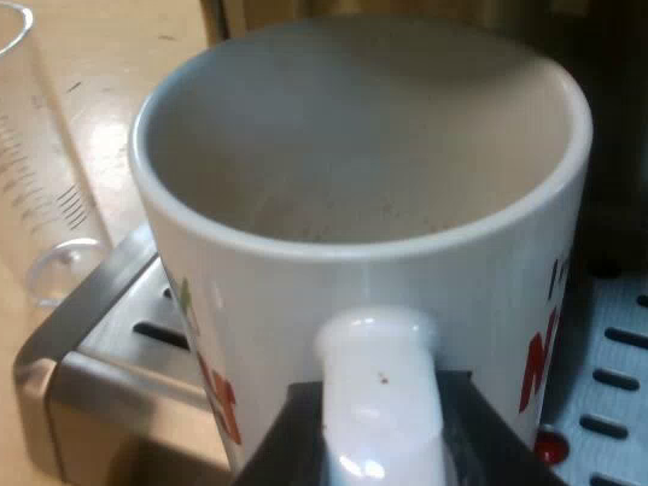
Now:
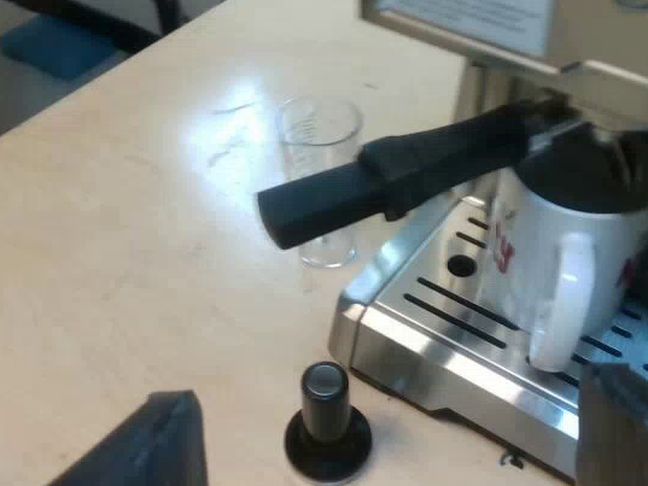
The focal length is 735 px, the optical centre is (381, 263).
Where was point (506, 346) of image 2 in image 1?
hidden
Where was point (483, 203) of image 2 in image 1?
hidden
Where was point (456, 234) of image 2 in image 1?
hidden
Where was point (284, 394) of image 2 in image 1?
out of view
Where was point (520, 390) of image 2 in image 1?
hidden
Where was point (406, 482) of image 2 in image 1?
out of view
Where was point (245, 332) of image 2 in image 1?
out of view
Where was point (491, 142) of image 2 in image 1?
out of view
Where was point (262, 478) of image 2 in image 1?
out of view
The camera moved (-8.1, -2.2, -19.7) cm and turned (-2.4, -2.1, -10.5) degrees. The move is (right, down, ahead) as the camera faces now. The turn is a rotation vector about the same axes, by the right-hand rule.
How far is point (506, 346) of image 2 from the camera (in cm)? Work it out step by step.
Same point in image 1: hidden, so can't triangulate
Estimated depth ~ 40.3 cm
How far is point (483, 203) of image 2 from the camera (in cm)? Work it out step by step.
Same point in image 1: hidden, so can't triangulate
Estimated depth ~ 47.3 cm
